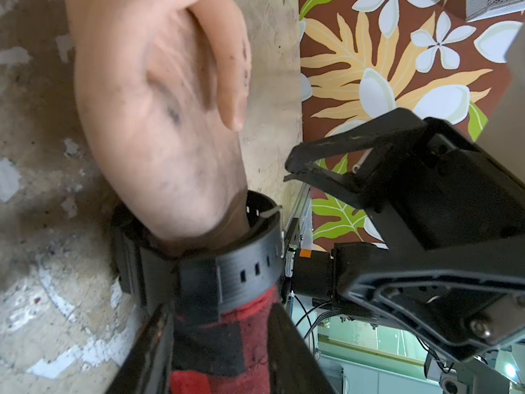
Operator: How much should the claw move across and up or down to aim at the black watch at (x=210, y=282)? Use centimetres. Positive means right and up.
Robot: (-0.5, +0.6)
